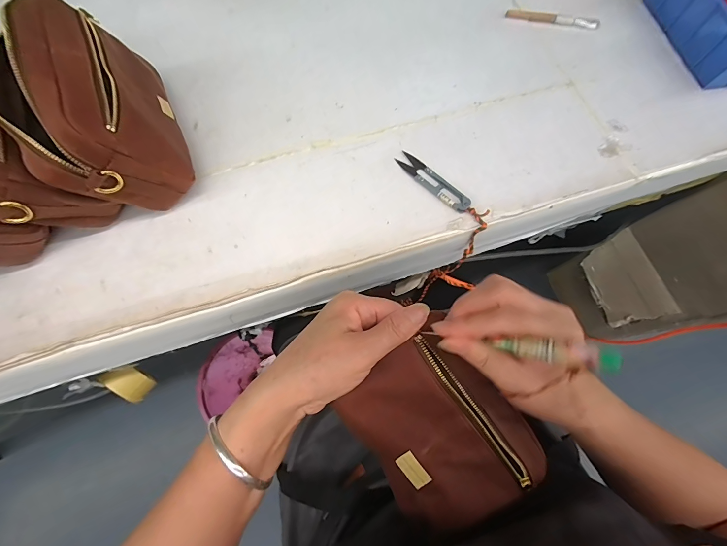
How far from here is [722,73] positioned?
0.415 metres

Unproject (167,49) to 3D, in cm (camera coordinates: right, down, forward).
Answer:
(-25.8, -29.5, 43.6)

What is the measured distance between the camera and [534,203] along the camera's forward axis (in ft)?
1.220

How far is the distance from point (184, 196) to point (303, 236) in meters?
0.144

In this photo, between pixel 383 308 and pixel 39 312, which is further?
pixel 39 312

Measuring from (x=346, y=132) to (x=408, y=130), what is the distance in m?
0.075

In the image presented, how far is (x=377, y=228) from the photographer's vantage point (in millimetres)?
363

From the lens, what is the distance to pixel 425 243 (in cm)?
35.6

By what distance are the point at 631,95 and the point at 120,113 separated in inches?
23.15

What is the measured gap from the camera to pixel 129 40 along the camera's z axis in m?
0.436

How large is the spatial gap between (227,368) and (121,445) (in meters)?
0.701

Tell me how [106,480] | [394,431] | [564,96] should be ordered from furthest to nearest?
1. [106,480]
2. [564,96]
3. [394,431]

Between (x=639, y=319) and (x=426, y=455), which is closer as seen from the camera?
(x=426, y=455)

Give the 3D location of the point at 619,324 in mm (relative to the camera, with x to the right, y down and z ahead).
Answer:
(630, 125, 813)

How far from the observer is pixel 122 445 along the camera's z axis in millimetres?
1182

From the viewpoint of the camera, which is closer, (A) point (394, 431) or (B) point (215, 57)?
(A) point (394, 431)

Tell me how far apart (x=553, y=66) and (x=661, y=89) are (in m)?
0.141

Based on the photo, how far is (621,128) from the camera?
0.406 meters

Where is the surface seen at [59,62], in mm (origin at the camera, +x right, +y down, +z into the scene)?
(-250, -173, 272)

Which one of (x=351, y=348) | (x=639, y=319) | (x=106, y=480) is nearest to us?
(x=351, y=348)

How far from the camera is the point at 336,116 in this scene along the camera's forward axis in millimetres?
415

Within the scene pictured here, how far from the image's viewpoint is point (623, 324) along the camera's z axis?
2.680ft

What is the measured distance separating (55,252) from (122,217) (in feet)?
0.243
